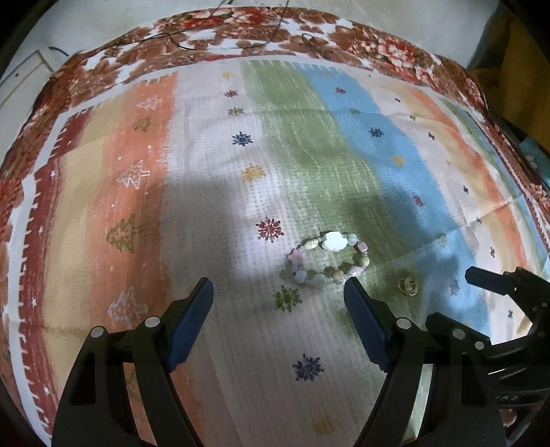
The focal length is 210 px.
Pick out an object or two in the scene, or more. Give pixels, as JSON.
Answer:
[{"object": "beaded bracelet", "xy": [328, 257]}]

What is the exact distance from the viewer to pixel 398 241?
0.623 feet

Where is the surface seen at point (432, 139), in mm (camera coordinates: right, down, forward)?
(288, -163, 291)

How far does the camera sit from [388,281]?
171mm

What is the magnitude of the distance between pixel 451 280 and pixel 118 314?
336mm

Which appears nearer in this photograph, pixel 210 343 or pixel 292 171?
pixel 210 343

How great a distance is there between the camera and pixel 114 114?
0.740 feet

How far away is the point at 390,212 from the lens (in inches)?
8.02

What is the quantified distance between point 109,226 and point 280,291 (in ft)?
0.567

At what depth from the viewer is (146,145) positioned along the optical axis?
7.93 inches

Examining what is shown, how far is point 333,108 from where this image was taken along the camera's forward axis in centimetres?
27.6

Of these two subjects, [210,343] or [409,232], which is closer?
[210,343]

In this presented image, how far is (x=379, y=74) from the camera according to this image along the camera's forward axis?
40.3 cm

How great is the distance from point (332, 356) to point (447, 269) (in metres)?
0.168

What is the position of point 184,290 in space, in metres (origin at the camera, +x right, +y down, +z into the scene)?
(-0.073, 0.049, 0.147)

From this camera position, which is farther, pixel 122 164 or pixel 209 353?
pixel 122 164

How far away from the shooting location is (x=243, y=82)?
278mm

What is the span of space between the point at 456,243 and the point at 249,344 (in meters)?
0.265
